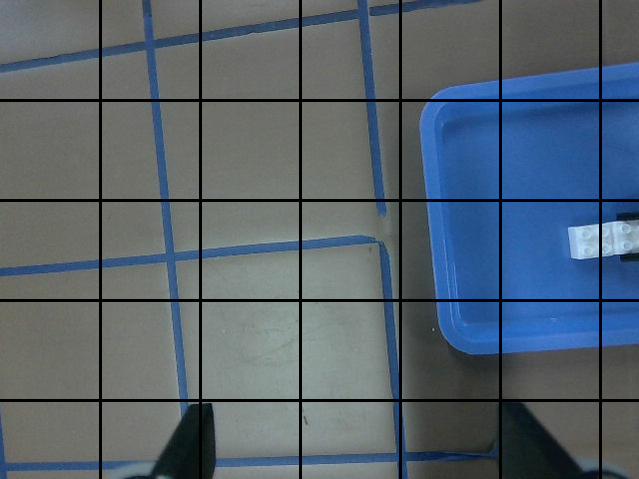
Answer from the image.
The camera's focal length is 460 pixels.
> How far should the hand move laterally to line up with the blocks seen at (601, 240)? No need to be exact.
Right by 26 cm
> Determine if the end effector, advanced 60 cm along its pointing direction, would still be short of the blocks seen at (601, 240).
No
